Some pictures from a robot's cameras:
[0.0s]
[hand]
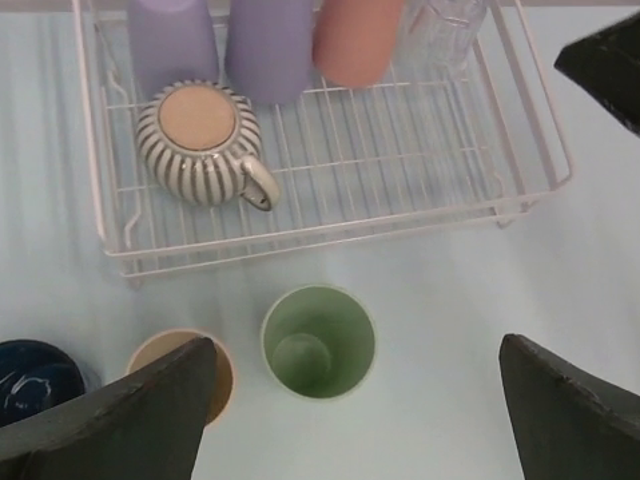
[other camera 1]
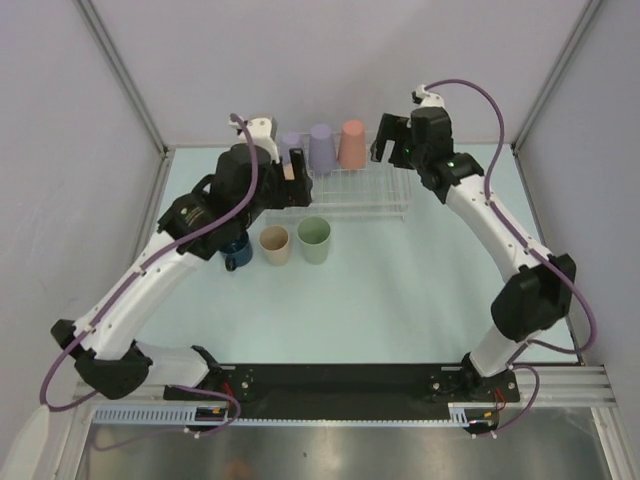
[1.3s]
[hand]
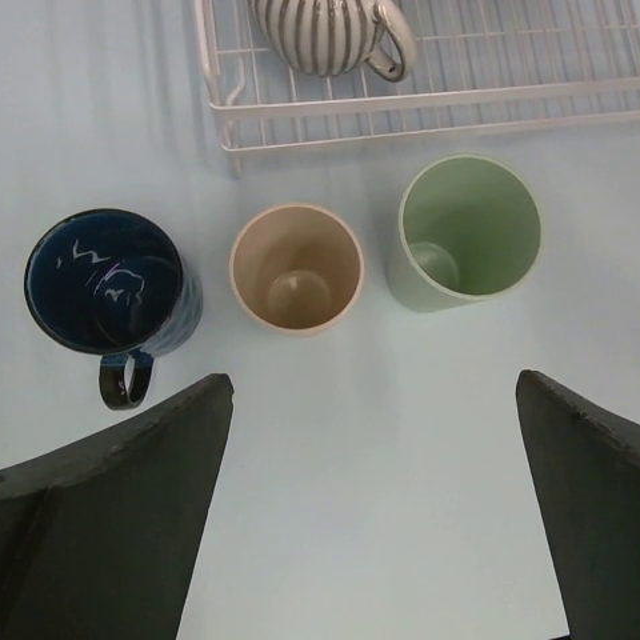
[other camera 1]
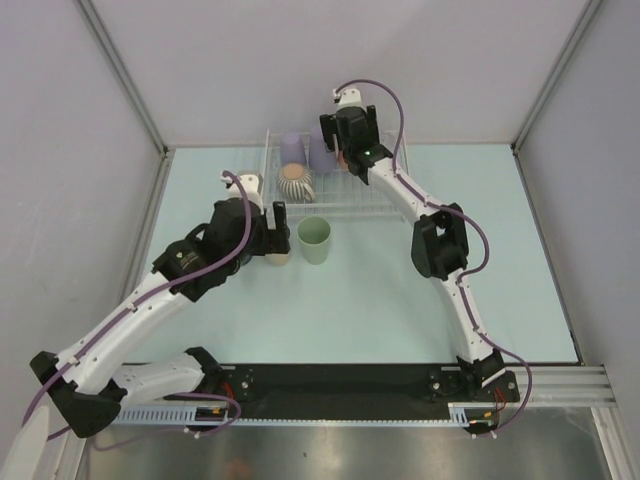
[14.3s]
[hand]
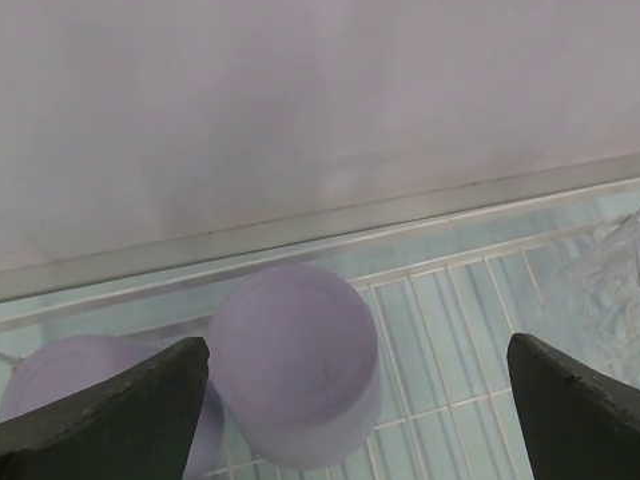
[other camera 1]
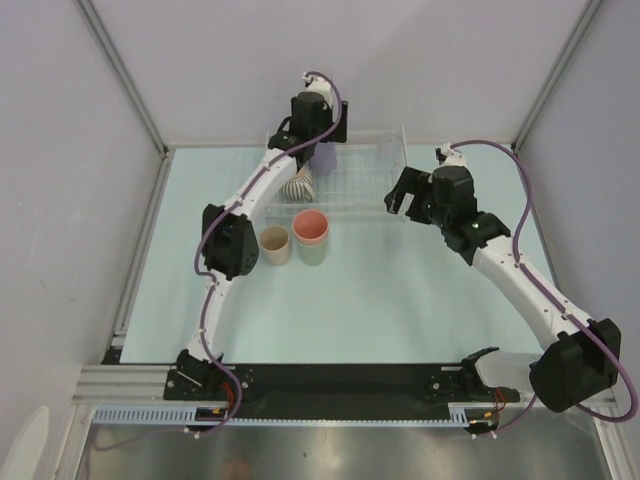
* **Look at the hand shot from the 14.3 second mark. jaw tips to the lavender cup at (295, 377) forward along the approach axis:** 1cm
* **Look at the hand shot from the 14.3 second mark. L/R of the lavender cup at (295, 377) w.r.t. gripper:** left
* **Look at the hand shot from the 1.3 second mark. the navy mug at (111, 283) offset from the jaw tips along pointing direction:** 18cm
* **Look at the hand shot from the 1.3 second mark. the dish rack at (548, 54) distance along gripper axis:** 40cm
